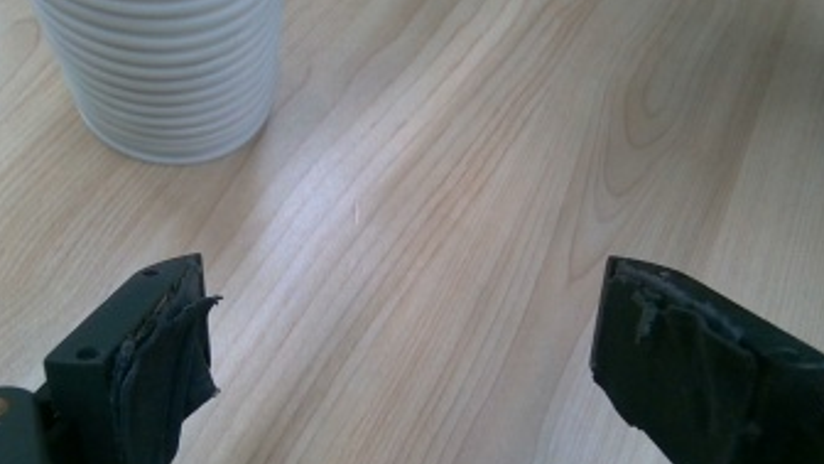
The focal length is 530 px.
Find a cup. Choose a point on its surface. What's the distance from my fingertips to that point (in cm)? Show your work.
Where the fingertips would meet: at (393, 315), depth: about 11.4 cm
Cup: at (165, 50), depth: about 14.0 cm
Ahead = object depth - fingertip depth = 14.0 - 11.4 = 2.6 cm
Right of the fingertips: about -5.8 cm
Down from the fingertips: about -6.8 cm
Total distance = sqrt(ahead^2 + right^2 + down^2) = sqrt(2.6^2 + (-5.8)^2 + (-6.8)^2) = 9.3 cm
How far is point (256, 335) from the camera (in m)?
0.169
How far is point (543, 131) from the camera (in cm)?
22.2
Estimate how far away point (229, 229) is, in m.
0.181
